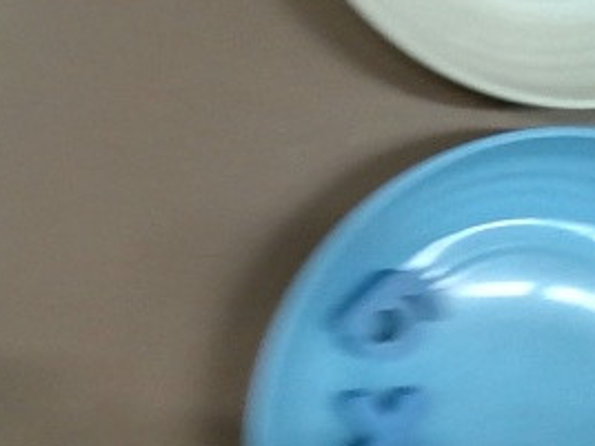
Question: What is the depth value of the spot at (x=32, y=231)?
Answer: 10.6 inches

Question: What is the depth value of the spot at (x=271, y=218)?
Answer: 11.3 inches

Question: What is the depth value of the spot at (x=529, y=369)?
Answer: 12.0 inches

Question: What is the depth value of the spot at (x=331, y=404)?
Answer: 11.4 inches

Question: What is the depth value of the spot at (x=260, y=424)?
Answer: 10.4 inches

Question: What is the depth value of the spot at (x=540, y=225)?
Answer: 11.8 inches

